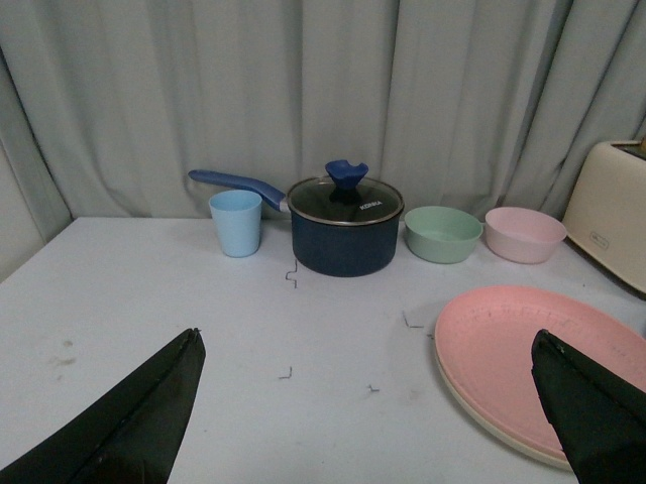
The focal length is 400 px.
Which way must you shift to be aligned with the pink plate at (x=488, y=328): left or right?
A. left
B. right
B
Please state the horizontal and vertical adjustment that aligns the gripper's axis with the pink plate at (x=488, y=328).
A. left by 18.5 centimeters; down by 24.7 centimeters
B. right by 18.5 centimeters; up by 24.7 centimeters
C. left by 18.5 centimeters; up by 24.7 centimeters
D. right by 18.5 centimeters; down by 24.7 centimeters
D
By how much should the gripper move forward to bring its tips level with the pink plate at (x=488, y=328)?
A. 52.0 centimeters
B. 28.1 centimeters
B
